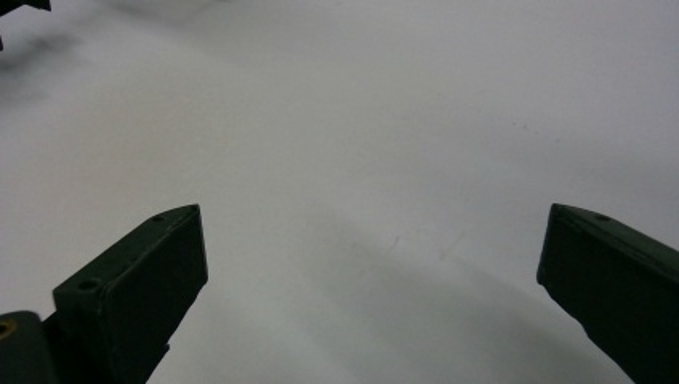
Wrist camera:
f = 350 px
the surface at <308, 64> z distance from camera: 0.227 m
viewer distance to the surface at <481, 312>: 0.116 m
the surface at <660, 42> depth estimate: 0.168 m
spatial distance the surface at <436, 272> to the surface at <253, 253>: 0.077 m
